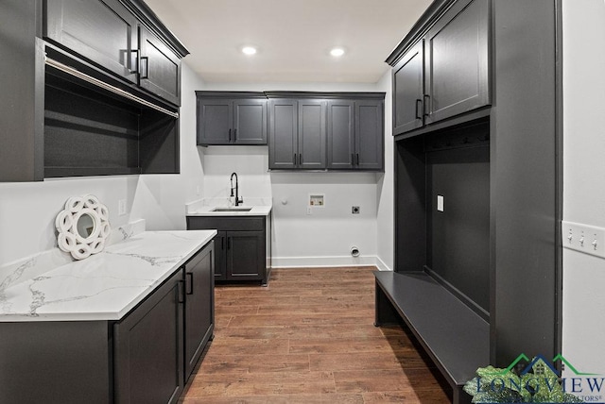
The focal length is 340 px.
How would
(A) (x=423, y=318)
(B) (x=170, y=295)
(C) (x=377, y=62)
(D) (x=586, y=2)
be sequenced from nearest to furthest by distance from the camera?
(D) (x=586, y=2), (B) (x=170, y=295), (A) (x=423, y=318), (C) (x=377, y=62)

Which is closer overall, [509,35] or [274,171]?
[509,35]

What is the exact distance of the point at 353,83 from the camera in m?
4.74

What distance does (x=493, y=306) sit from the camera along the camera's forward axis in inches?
59.2

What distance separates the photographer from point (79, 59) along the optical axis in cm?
146

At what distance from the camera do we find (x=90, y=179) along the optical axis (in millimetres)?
2180

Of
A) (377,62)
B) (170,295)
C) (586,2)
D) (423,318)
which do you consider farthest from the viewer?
(377,62)

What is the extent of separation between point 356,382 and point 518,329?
109 cm

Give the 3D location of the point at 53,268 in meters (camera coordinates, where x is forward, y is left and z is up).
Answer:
(1.79, 1.32, -0.35)

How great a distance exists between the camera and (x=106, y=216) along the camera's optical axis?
86.4 inches

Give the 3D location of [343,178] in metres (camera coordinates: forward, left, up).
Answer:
(4.89, -0.59, 0.33)

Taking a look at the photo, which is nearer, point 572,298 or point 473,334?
point 572,298

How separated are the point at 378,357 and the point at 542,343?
1198 mm

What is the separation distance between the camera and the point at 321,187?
488 centimetres

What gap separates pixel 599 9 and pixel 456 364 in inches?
64.0

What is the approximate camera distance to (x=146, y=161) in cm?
266

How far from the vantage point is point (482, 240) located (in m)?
2.14

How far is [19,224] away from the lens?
1.61 meters

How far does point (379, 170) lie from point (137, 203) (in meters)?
2.96

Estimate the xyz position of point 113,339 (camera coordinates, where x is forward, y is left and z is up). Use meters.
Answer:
(1.28, 0.71, -0.52)

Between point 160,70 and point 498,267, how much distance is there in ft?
7.50

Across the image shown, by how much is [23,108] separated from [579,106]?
7.11 feet

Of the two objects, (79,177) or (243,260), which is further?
(243,260)
